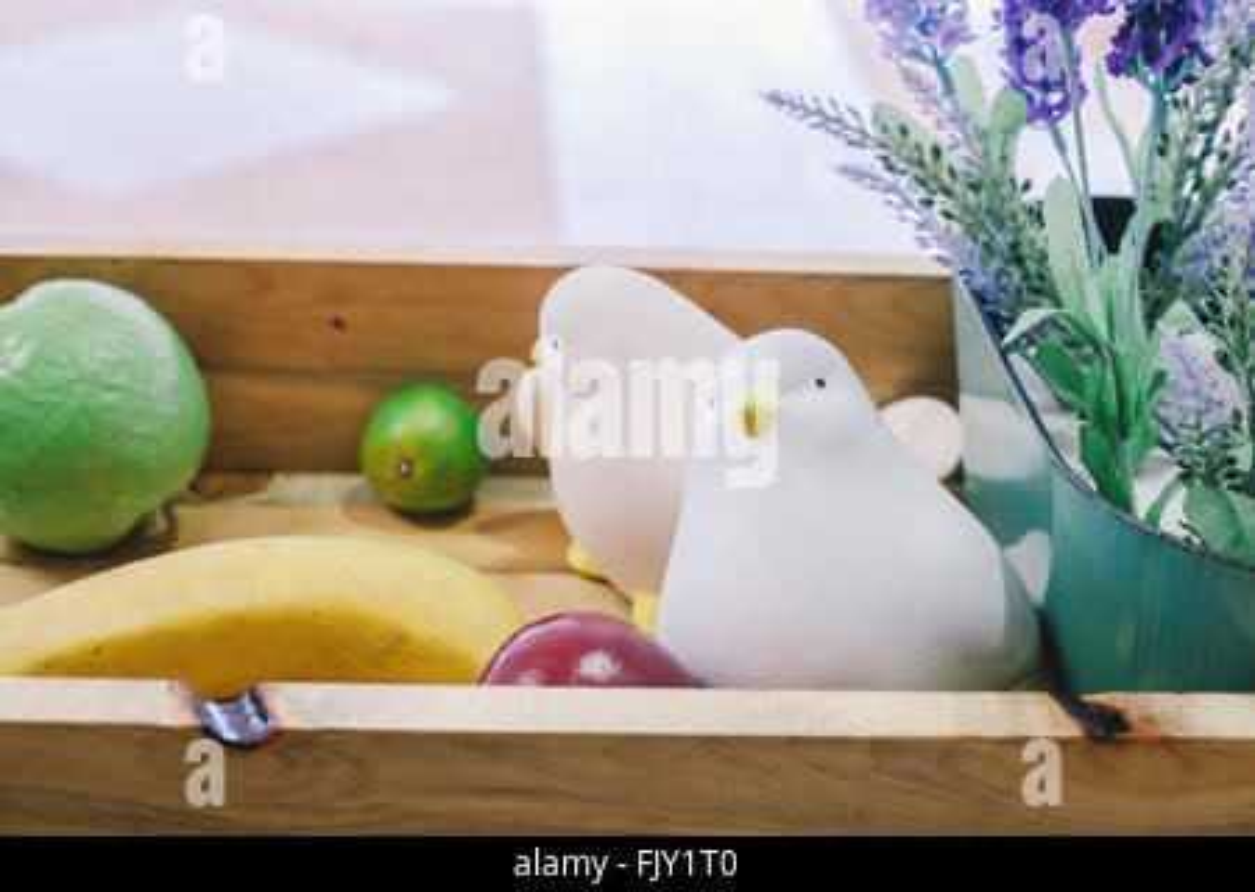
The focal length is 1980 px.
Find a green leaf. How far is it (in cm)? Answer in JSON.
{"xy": [1066, 246], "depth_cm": 63.3}
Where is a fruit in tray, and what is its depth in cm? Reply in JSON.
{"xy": [584, 656], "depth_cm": 61.6}
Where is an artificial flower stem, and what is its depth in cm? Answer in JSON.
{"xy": [1144, 210], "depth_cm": 60.7}
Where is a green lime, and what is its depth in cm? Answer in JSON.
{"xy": [425, 450], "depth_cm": 80.5}
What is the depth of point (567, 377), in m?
0.717
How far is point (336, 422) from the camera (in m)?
0.861
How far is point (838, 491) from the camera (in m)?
0.630
